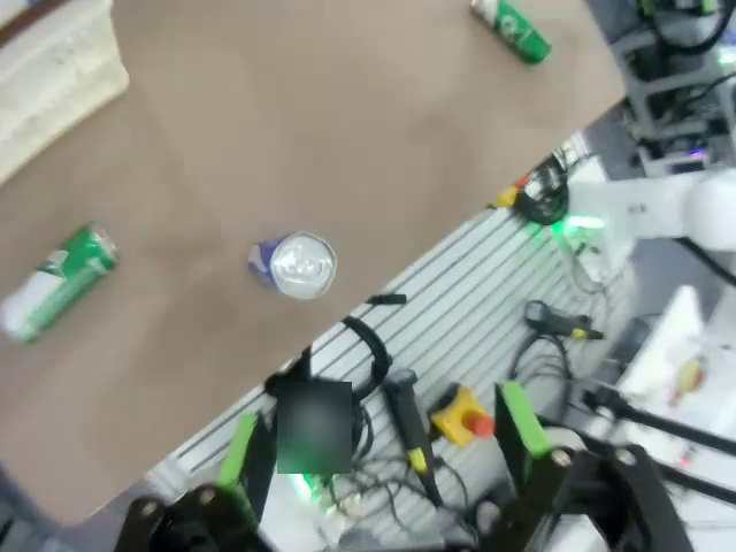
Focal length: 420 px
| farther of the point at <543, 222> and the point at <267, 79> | The point at <543, 222> |
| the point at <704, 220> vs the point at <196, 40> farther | The point at <704, 220> |
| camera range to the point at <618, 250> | 0.76 metres |
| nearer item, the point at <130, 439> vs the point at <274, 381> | The point at <130, 439> |
